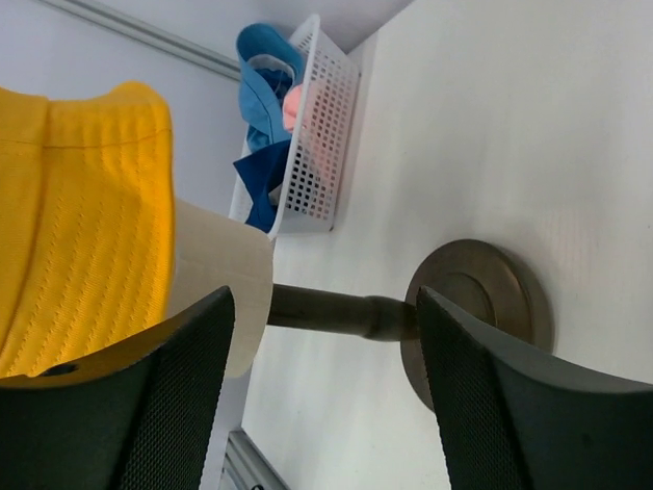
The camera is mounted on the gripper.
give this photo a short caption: gripper near yellow fabric and a dark stand
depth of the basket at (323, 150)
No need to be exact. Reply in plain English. From the viewpoint of this photo, the basket at (323, 150) is 596 millimetres away.
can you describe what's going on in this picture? a gripper with two dark fingers is over a white surface, near a dark metal stand with a round base and a pale roll-like thing on its post. something bright yellow made of stitched fabric is on the left. a white plastic basket with blue and pink cloth items sits further back.
